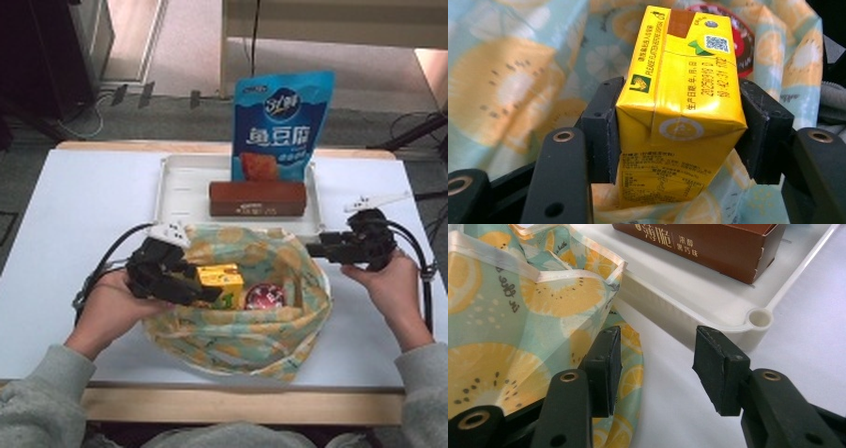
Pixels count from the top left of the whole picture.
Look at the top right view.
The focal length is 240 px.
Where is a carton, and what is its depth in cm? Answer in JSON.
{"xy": [682, 59], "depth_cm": 8.4}
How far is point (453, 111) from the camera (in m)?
0.08
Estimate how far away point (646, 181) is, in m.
0.10
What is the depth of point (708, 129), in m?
0.07
